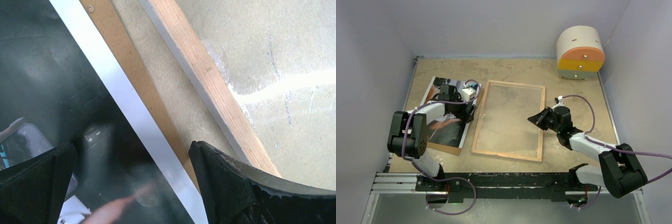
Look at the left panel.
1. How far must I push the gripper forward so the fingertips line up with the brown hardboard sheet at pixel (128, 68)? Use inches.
About 1.5 in
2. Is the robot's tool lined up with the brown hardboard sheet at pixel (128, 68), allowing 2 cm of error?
No
